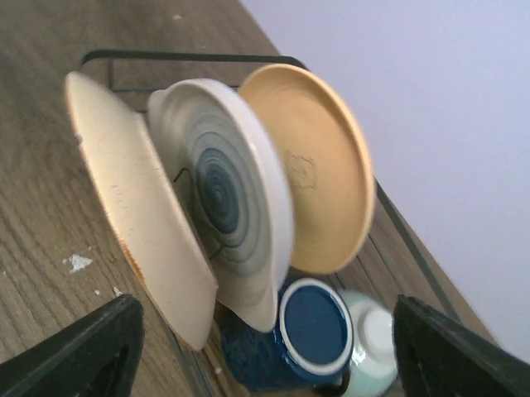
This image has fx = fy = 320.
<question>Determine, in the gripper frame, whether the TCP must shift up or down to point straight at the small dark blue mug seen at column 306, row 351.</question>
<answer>Shift down.</answer>
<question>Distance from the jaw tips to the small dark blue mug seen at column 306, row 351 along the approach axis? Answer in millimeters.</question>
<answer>Close to 92 millimeters.</answer>
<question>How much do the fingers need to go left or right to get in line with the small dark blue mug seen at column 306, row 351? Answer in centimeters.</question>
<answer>2.8 centimeters to the right.</answer>
